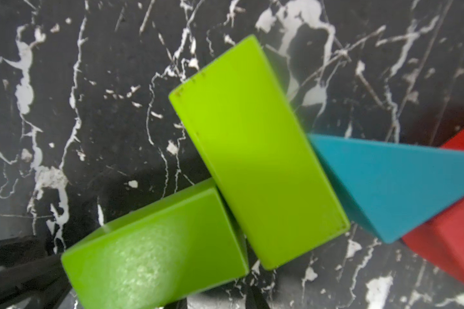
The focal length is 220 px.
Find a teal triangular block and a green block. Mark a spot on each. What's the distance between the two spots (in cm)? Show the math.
Teal triangular block: at (395, 184), depth ≈ 6.4 cm
Green block: at (231, 106), depth ≈ 6.4 cm
Difference across the image ≈ 5.3 cm
Depth difference = 6.4 - 6.4 = 0.0 cm
Straight-line distance = √(difference across the image² + depth difference²) = √(5.3² + 0.0²) = 5.3 cm
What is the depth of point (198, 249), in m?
0.070
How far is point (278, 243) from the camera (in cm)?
6.9
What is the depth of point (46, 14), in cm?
9.4
